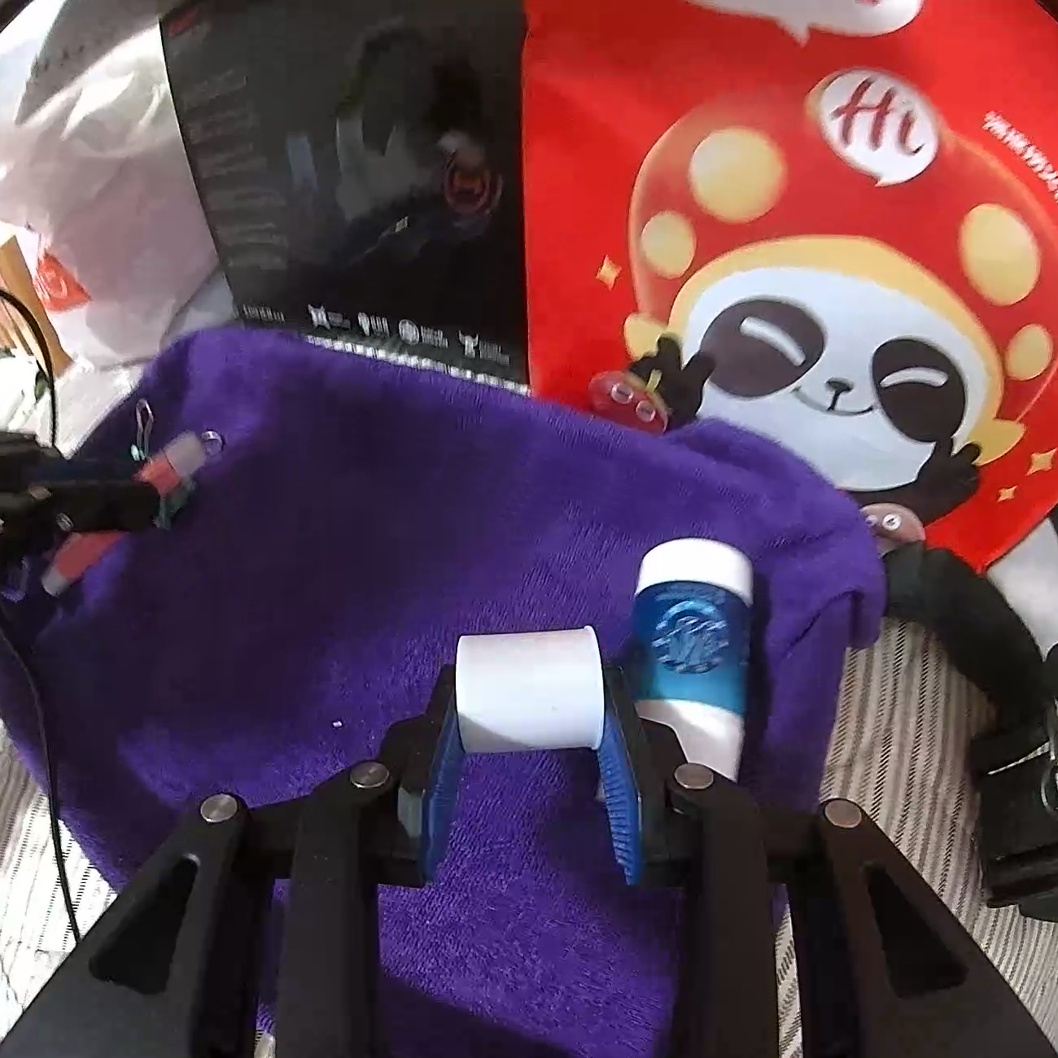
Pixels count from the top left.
Width of the white cylinder at (x=531, y=688) please. Tell me briefly. About 3.0 cm across.
